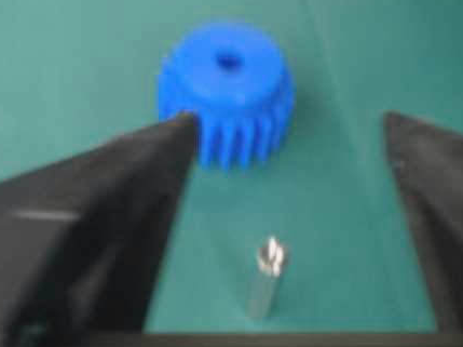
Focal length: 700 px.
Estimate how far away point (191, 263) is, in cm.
29.9
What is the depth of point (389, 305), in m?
0.299
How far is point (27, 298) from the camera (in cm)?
7.8
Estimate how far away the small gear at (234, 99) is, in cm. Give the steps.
Real size ~ 6.5 cm
Edge pixels: (182, 42), (276, 146)
Apparent size = sqrt((276 - 182)**2 + (146 - 42)**2) = 140 px
Depth = focal length * real size / apparent size = 700 * 6.5 / 140 = 32.5 cm
